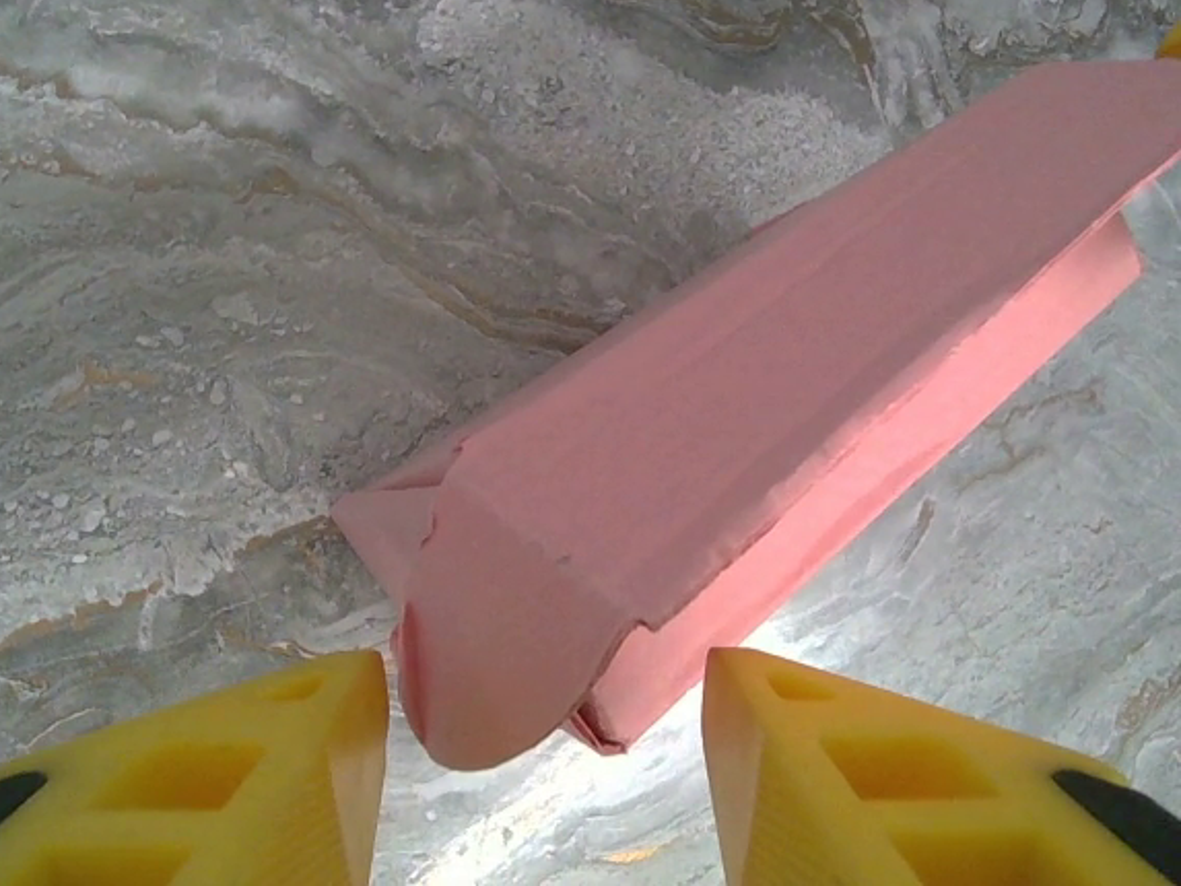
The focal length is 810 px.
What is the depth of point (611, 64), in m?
0.24
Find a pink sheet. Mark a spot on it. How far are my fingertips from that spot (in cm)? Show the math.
Where the fingertips would meet: at (542, 696), depth ≈ 9.3 cm
Pink sheet: at (606, 530), depth ≈ 8.5 cm
Forward = object depth - fingertip depth = 8.5 - 9.3 = -0.8 cm
Right of the fingertips ≈ 0.7 cm
Down from the fingertips ≈ -2.1 cm
Distance = √(forward² + right² + down²) = √((-0.8)² + 0.7² + (-2.1)²) = 2.4 cm
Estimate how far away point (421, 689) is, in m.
0.10
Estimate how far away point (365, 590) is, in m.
0.20
